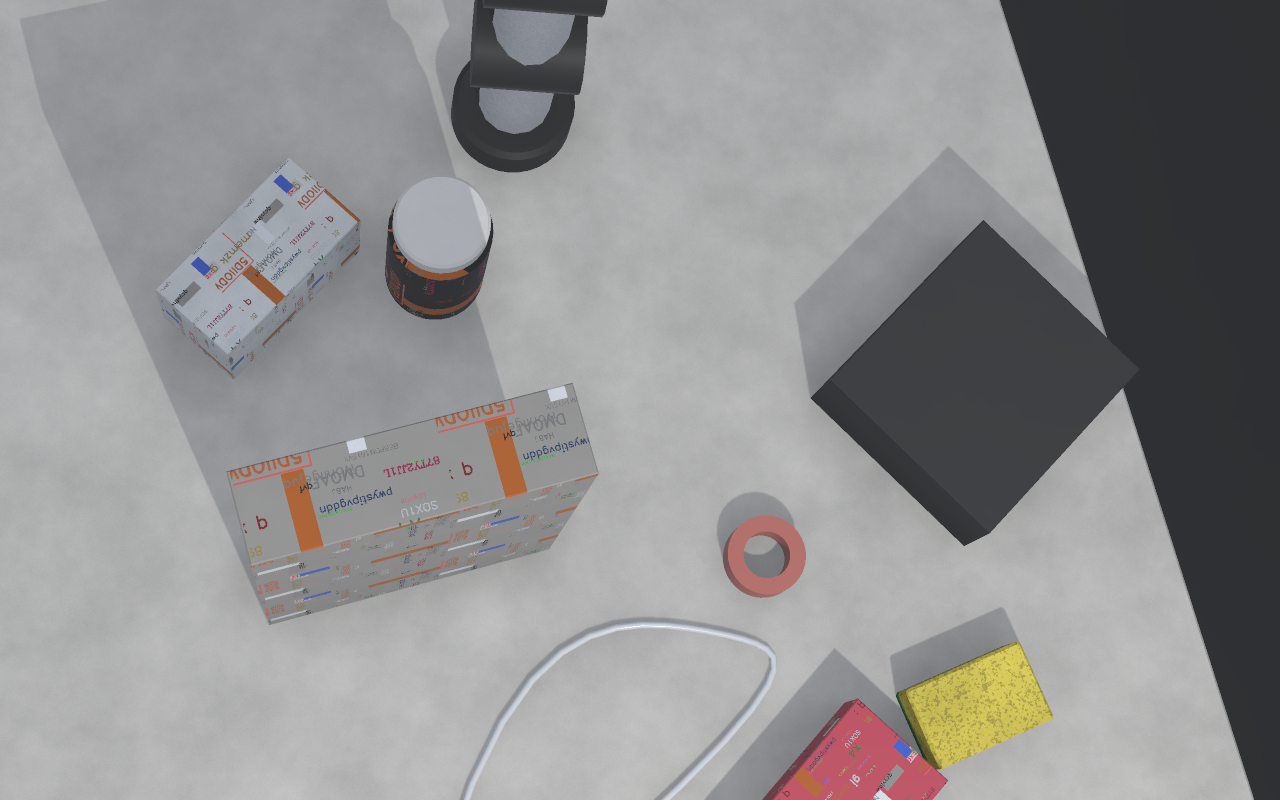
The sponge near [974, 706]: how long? 0.3 feet
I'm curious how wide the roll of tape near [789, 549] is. 0.2 feet
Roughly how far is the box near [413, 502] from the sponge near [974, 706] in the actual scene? 1.5 feet
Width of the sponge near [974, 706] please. 0.2 feet
